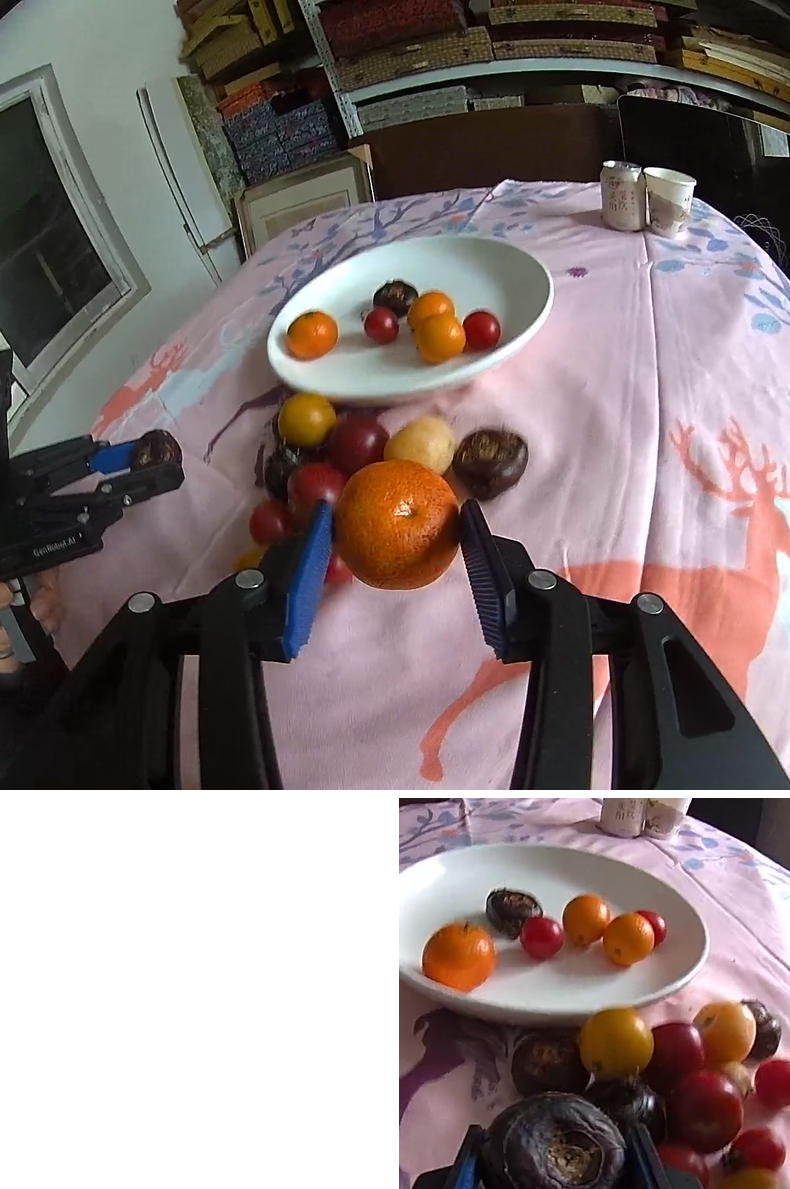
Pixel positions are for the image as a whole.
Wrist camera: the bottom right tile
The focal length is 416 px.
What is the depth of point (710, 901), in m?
0.418
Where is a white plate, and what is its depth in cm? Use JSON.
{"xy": [427, 894], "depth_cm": 32.5}
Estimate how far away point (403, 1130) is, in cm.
19.2
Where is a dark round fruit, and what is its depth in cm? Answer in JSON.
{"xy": [555, 1178], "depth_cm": 10.0}
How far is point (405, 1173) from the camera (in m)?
0.176
